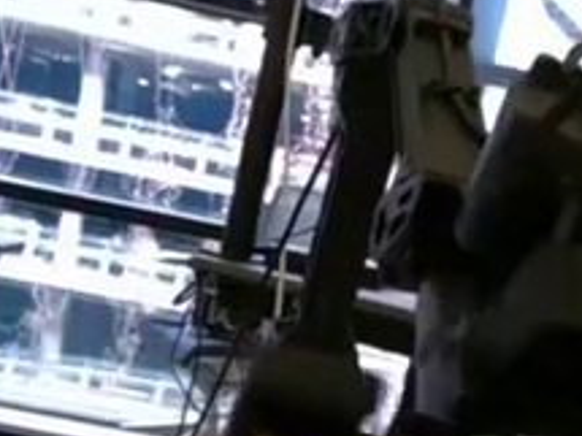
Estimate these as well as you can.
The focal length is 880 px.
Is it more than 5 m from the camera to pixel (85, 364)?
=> No.
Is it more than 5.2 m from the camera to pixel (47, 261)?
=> No.
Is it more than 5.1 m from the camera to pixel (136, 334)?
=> No.
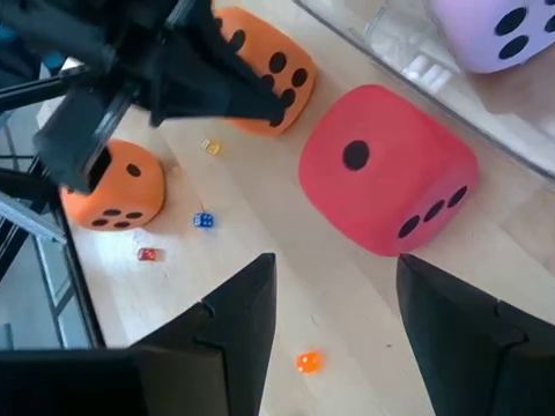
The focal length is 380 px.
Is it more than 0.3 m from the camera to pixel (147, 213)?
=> Yes.
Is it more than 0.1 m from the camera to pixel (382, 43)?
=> Yes.
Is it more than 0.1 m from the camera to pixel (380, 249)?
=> Yes.
